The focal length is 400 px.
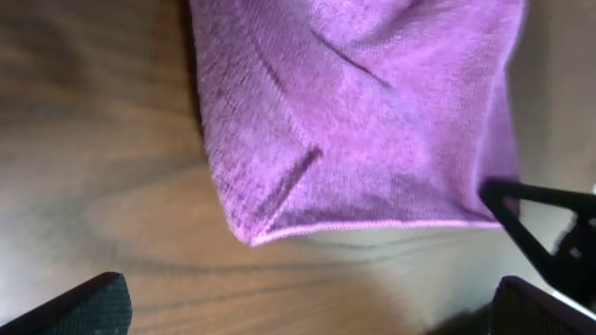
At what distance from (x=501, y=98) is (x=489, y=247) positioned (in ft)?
0.806

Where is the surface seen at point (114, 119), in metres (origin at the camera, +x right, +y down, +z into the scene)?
(-0.069, -0.018, 0.150)

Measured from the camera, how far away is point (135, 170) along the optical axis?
6.32 inches

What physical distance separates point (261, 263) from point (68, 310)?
0.490ft

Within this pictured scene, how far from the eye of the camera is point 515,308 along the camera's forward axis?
84 millimetres

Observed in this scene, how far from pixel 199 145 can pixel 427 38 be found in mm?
140

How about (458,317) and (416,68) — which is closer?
(416,68)

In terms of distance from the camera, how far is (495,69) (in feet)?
0.767

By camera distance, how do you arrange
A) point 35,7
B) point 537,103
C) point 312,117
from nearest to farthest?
point 35,7 < point 312,117 < point 537,103

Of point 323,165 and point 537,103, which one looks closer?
point 323,165

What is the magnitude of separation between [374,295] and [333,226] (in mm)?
118

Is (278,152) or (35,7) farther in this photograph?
(278,152)

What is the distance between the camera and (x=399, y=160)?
24.4 centimetres

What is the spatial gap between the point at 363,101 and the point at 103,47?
12.9 centimetres

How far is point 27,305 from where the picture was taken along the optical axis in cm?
14.8

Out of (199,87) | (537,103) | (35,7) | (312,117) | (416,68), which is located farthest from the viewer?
(537,103)

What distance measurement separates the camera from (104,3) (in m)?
0.137

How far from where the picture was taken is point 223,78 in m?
0.149

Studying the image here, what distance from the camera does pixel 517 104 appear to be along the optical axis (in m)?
0.393

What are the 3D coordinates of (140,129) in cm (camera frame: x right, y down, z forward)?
(-6.3, -1.5, 15.7)

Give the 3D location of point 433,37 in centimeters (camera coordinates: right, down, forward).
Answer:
(7.7, -7.4, 21.9)

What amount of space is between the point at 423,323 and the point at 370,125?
24.6 centimetres

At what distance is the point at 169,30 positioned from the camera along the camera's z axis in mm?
154
